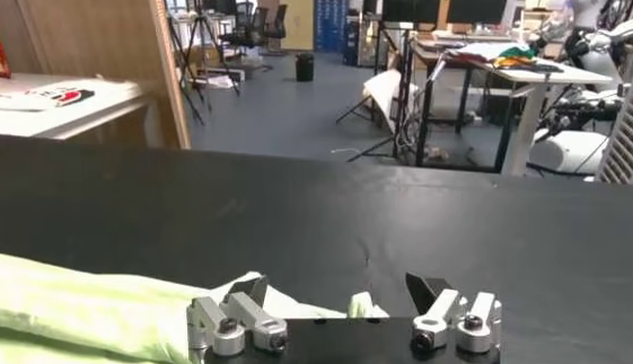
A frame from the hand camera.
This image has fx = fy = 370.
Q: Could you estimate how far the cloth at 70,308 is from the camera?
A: 29.4 centimetres
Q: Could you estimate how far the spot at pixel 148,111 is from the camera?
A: 125.8 centimetres
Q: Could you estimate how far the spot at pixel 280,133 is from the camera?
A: 323.9 centimetres
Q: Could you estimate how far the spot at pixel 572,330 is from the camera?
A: 30.7 centimetres
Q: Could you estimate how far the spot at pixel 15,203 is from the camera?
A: 49.9 centimetres
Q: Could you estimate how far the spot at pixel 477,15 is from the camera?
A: 343.4 centimetres
